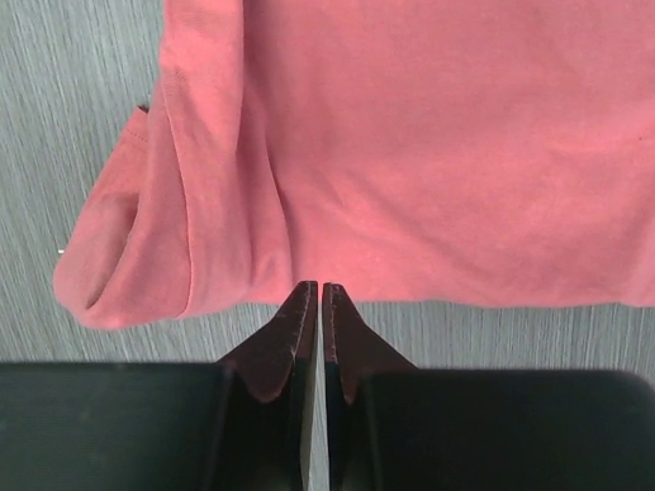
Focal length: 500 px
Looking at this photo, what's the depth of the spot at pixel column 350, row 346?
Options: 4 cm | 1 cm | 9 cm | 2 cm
9 cm

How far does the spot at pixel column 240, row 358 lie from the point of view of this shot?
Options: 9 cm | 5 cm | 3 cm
9 cm

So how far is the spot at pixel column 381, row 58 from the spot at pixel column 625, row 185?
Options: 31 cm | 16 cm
16 cm

